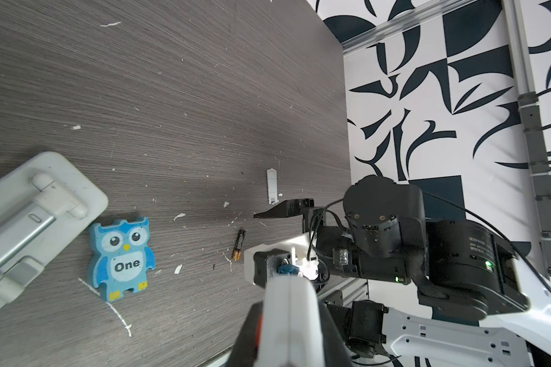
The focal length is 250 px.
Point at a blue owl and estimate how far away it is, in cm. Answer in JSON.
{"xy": [122, 260], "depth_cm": 23.9}
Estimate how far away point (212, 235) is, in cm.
34.7
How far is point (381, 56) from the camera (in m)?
0.834
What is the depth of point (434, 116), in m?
0.726
